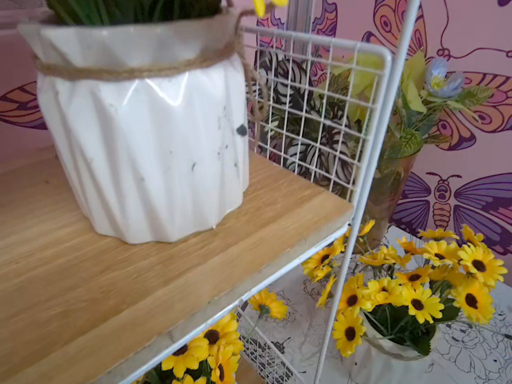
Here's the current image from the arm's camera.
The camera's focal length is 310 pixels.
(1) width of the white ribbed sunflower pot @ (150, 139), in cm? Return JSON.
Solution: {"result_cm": 8.1}
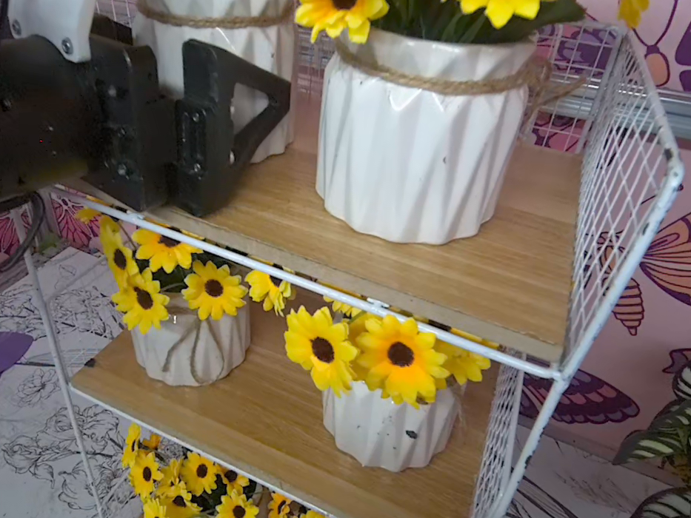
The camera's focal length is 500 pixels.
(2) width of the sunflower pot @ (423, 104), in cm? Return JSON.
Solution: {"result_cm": 8.3}
